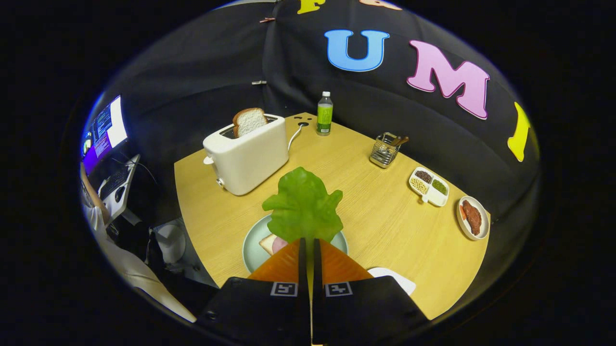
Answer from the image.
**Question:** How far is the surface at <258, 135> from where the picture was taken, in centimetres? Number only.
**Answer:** 32.3

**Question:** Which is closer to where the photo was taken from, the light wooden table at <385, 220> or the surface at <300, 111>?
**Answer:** light wooden table at <385, 220>

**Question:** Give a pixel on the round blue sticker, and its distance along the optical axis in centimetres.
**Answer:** not found

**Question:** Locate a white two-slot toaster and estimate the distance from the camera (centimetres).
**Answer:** <245, 156>, 31.9 centimetres

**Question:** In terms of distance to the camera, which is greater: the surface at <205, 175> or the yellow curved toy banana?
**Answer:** not in frame

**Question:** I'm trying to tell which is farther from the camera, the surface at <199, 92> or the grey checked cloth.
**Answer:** no grey checked cloth in view

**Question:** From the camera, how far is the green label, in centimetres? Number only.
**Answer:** 56.7

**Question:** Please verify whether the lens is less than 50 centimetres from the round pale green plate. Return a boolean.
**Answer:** true

